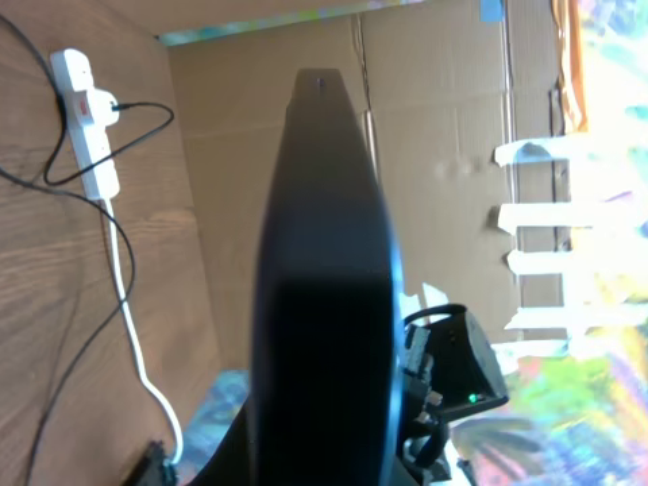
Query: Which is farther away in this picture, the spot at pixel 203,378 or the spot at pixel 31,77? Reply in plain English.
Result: The spot at pixel 203,378 is deeper.
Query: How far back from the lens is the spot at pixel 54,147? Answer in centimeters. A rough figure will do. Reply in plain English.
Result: It's 55 centimetres away.
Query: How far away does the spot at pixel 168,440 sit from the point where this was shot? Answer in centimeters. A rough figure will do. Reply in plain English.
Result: 77 centimetres.
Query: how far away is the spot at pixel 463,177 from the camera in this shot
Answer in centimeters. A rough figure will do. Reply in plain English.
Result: That's 103 centimetres.
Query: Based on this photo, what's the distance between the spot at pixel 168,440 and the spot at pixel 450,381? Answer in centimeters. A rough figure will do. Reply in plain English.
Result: Looks like 67 centimetres.
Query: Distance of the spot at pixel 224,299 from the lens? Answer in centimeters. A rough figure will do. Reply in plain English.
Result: The depth is 110 centimetres.
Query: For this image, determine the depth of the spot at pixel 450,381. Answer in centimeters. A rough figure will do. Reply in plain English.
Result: I'd estimate 27 centimetres.
